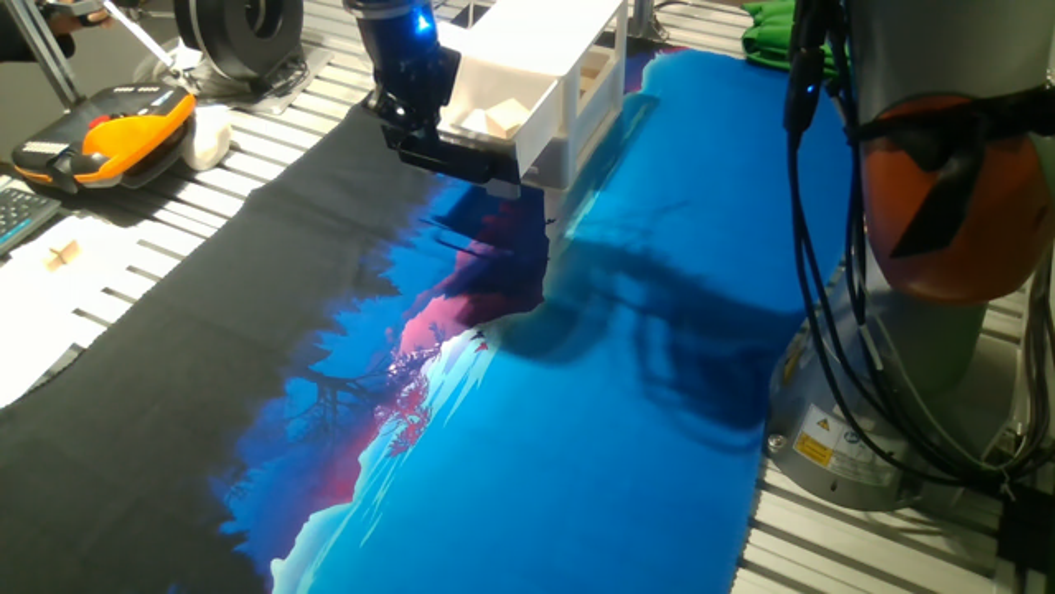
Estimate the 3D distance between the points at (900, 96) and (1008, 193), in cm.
8.7
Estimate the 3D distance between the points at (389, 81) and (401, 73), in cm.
1.6
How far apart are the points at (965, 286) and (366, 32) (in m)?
0.543
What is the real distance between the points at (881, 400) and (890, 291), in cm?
16.9
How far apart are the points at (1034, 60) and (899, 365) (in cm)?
28.6
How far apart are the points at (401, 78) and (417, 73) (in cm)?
2.3
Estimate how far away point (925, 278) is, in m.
0.502
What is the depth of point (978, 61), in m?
0.445
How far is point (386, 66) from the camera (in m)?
0.730
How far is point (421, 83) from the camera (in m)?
0.773
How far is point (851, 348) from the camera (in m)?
0.669
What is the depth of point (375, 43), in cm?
71.4
